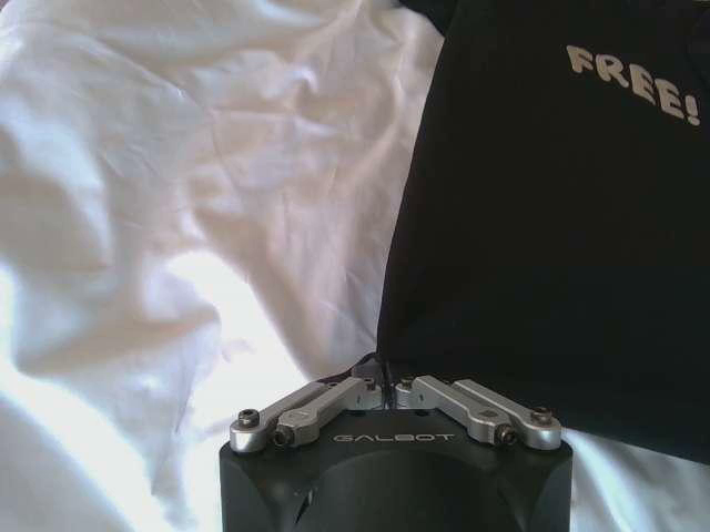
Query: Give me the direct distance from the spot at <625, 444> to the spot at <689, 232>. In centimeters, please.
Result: It comes to 22.0 cm.
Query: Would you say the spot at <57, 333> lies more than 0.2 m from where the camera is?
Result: Yep
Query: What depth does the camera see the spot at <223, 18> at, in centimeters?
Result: The depth is 38.2 cm.
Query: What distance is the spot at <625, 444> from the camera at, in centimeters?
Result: About 29.3 cm from the camera.
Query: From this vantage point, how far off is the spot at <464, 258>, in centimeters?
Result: Around 33.5 cm.
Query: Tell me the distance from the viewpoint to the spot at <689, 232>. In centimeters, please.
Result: 39.3 cm.
